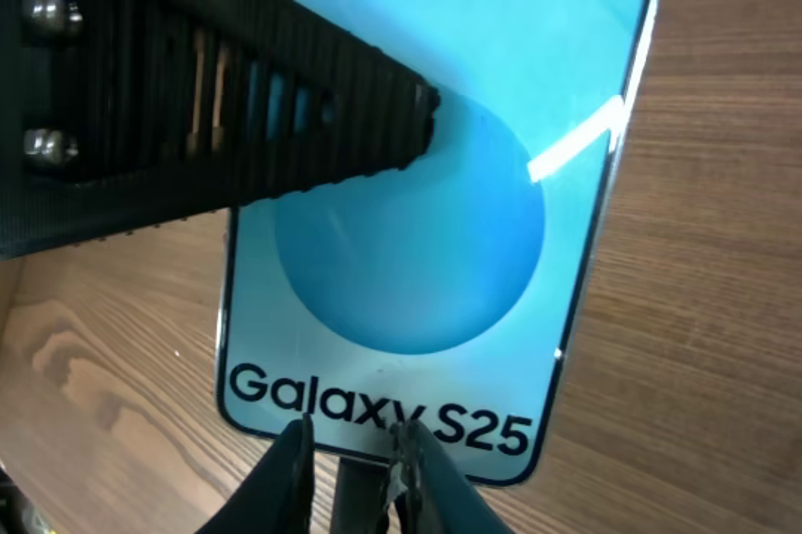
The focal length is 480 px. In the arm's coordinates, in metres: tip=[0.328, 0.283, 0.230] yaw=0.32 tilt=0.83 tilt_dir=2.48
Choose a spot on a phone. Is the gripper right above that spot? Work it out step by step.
Phone: pixel (410, 272)
Spot straight below the gripper: (364, 440)
Offset right in the image ≈ 0.014 m
Offset up in the image ≈ 0.032 m
Image right, in the arm's axes = (cos(yaw), sin(yaw)) = (cos(0.32), sin(0.32)) = (0.949, 0.315)
Image up, in the arm's axes = (-sin(yaw), cos(yaw)) = (-0.315, 0.949)
Move = offset right × image right + offset up × image up = 0.014 × (0.949, 0.315) + 0.032 × (-0.315, 0.949) = (0.003, 0.035) m
Goal = tip + move = (0.328, 0.283) + (0.003, 0.035) = (0.331, 0.318) m
Distance to move = √(0.003² + 0.035²) = 0.035 m
Lined up (within 0.02 m)? 0.035 ≥ 0.02, so no
